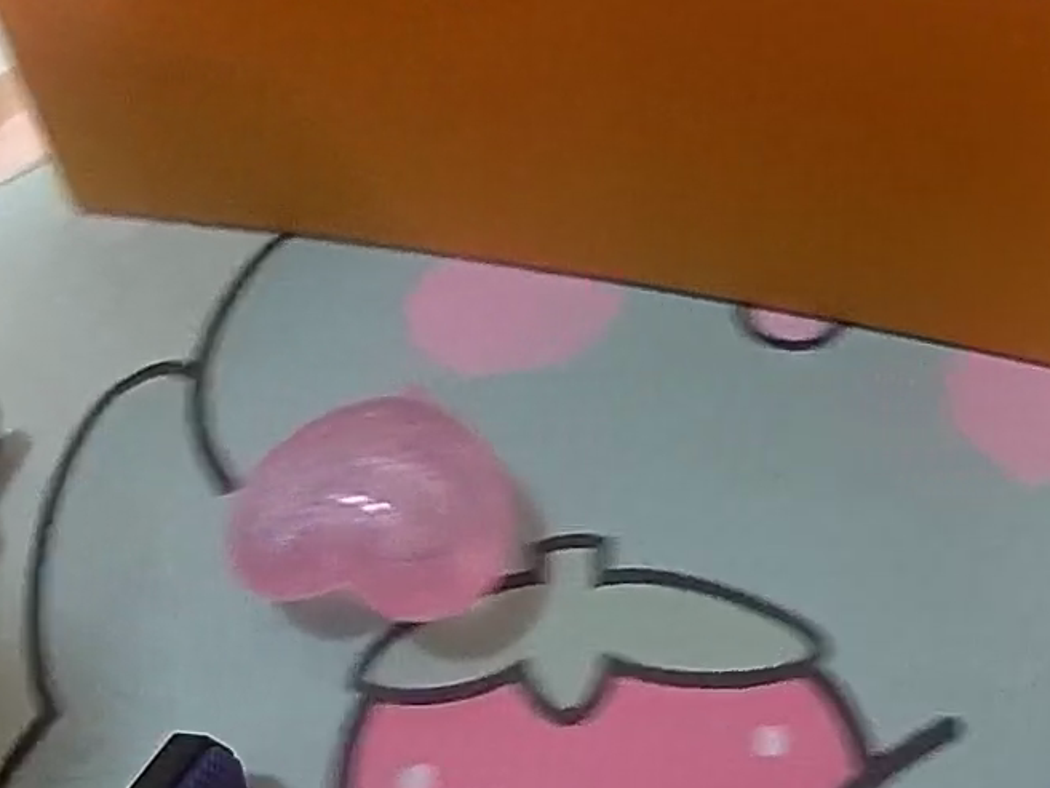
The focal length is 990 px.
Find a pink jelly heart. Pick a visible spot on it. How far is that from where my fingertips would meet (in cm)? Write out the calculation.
Where the fingertips would meet: pixel (669, 732), depth: about 12.9 cm
Pink jelly heart: pixel (384, 526), depth: about 12.1 cm
Forward = object depth - fingertip depth = 12.1 - 12.9 = -0.8 cm
Right of the fingertips: about -3.6 cm
Down from the fingertips: about -2.8 cm
Total distance = sqrt(forward^2 + right^2 + down^2) = sqrt((-0.8)^2 + (-3.6)^2 + (-2.8)^2) = 4.6 cm
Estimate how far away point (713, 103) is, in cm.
13.7
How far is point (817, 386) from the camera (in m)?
0.157
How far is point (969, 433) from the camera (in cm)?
15.1
